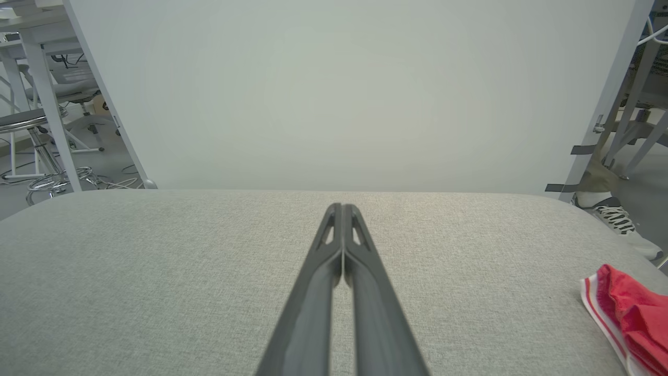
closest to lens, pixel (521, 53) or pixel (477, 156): pixel (521, 53)
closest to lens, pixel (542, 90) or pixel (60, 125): pixel (542, 90)
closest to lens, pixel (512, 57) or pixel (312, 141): pixel (512, 57)
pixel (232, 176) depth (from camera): 755mm
